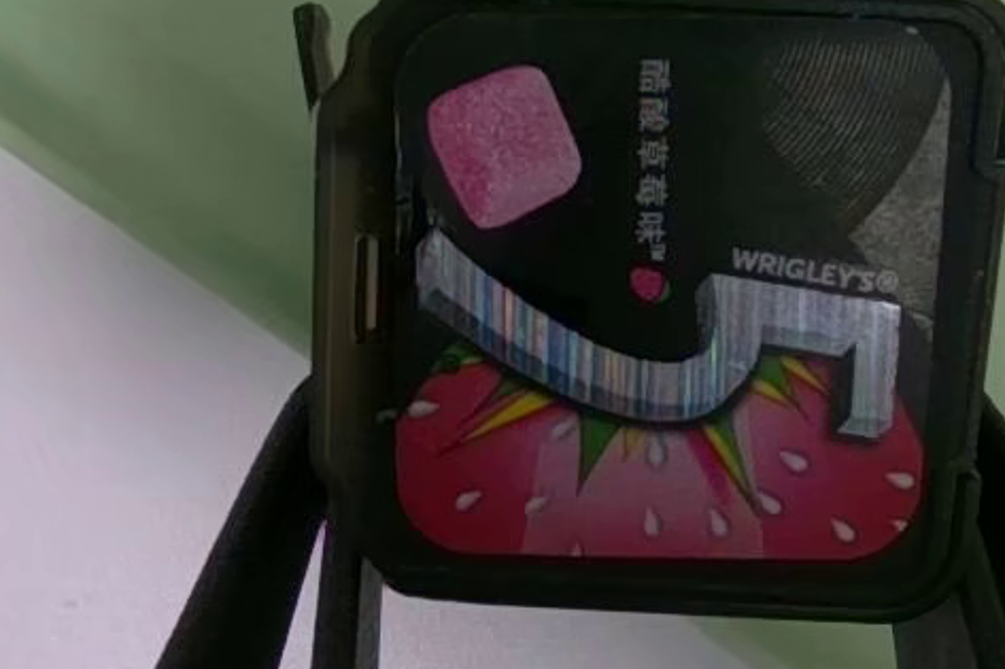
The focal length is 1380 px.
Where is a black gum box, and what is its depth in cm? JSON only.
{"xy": [666, 162], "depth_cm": 9.1}
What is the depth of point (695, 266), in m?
0.09
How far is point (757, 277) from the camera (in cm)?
9.2
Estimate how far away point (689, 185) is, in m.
0.09
